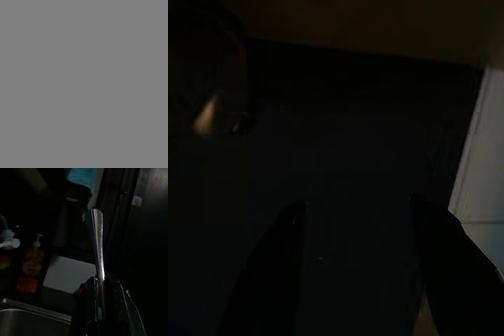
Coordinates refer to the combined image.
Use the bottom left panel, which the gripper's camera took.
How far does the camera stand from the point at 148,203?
860 mm

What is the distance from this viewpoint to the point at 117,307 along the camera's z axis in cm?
7.0

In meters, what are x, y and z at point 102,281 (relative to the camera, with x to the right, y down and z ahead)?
(0.012, 0.019, 0.095)

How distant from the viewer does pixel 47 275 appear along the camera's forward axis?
0.840 m

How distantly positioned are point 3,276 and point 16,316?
0.534ft

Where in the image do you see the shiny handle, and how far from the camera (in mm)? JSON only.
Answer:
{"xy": [97, 243], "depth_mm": 109}

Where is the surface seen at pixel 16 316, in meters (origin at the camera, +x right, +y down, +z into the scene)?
(-0.260, 0.249, 0.566)

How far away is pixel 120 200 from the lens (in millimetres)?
855

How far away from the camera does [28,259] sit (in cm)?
66.7

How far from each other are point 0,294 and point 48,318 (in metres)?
0.216

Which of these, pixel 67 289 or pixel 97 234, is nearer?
pixel 97 234

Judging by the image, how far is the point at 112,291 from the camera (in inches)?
3.21

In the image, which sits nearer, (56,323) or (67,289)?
(56,323)

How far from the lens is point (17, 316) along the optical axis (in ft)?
1.863

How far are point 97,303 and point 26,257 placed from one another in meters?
0.646

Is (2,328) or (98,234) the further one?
(2,328)

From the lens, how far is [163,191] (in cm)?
86.6

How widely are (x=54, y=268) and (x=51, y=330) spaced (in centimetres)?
35.3
